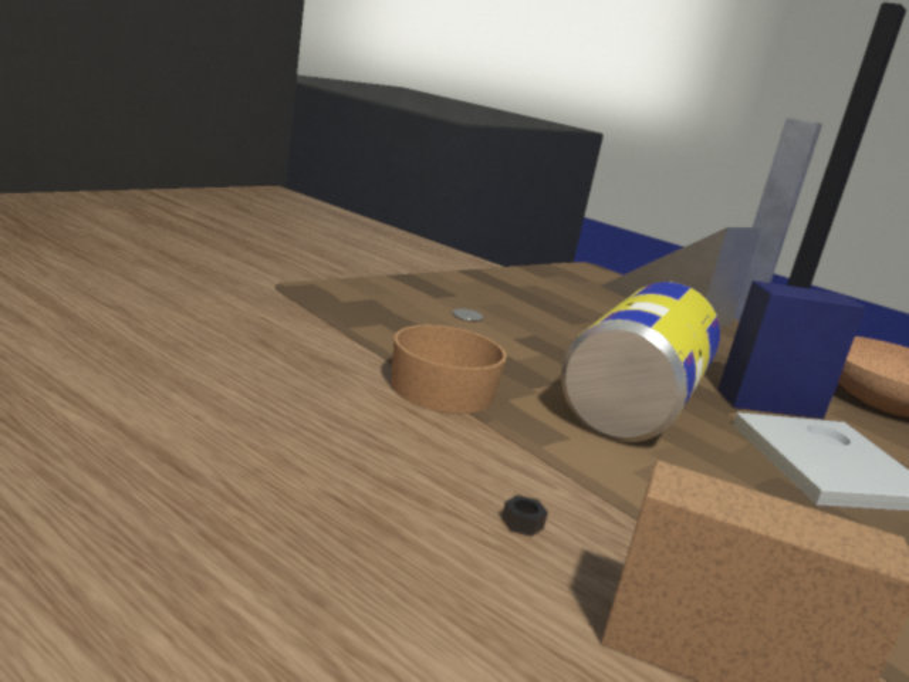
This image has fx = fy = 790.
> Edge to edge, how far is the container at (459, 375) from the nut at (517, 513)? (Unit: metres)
about 0.089 meters
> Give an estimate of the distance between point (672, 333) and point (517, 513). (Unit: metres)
about 0.144 meters
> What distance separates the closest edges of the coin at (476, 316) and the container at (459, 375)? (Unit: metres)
about 0.097 meters
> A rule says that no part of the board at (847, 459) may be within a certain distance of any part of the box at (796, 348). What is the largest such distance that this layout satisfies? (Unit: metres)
about 0.020 meters
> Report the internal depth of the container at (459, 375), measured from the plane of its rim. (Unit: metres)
about 0.024 meters
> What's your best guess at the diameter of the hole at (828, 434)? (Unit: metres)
about 0.024 meters
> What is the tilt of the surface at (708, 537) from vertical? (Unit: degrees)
about 0 deg
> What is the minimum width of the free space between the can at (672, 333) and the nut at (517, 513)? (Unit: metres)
about 0.095 meters
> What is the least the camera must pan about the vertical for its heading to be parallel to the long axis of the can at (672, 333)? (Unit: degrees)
about 23 deg
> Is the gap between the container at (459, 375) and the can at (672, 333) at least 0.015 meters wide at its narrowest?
yes
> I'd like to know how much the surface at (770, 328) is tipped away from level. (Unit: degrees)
about 90 deg
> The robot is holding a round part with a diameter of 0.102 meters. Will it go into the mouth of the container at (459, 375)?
no
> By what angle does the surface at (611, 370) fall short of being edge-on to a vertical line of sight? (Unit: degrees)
about 0 deg
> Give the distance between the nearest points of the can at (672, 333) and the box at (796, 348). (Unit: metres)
about 0.013 meters
